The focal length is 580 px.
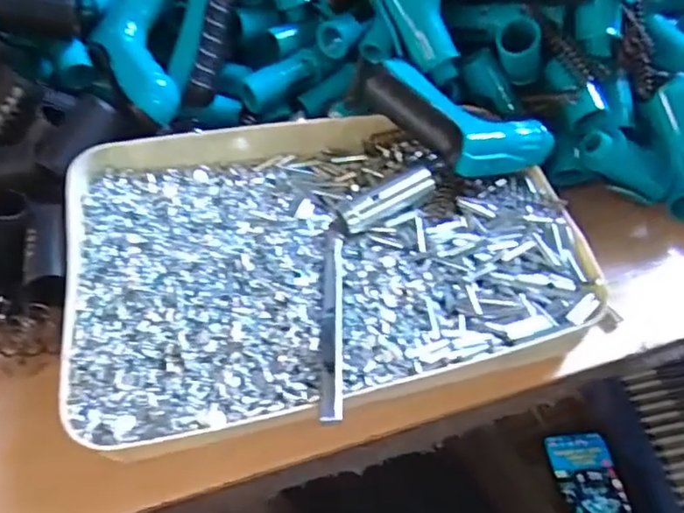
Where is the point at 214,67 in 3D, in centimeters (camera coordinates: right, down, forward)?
(-10.4, -15.4, 47.4)

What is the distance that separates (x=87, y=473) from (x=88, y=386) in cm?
5.7

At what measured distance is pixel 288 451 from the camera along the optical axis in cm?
34.5

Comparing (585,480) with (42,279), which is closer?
(42,279)

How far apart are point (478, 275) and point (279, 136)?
0.620 feet

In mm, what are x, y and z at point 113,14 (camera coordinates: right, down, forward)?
(-188, -199, 477)

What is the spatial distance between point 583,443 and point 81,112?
0.62 m

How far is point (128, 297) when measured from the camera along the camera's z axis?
0.35 m

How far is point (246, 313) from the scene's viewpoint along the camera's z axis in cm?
34.1

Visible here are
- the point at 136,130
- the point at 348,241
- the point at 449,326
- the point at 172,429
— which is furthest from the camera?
the point at 136,130

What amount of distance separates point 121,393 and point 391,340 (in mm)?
152

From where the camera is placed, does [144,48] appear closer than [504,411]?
No

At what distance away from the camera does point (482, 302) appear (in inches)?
14.11

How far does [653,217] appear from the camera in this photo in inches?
18.65

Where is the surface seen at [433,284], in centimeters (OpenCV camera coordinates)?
(5.8, 1.8, 37.2)

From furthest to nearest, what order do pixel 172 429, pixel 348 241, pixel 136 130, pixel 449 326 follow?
pixel 136 130, pixel 348 241, pixel 449 326, pixel 172 429

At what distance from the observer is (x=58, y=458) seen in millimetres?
336

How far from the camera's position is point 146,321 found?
33.5cm

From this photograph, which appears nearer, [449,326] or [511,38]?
[449,326]

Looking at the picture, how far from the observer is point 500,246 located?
1.279 feet

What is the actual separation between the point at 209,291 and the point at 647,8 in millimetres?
432

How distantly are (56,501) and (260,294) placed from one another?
159mm

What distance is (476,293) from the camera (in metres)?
0.36
